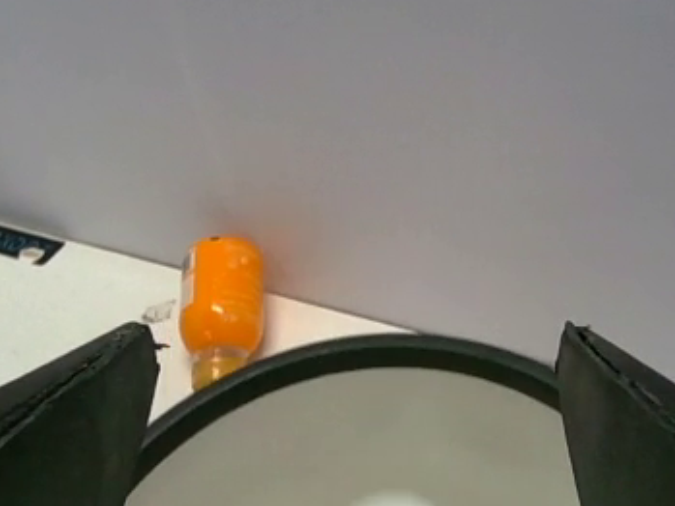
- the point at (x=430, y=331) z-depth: 57.6 centimeters
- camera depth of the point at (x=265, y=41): 46.6 centimeters
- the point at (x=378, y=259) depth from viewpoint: 55.1 centimeters
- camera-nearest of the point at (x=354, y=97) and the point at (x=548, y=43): the point at (x=548, y=43)
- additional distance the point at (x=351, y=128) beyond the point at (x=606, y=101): 9.8 centimeters
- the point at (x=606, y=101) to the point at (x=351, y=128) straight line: 16.2 centimeters
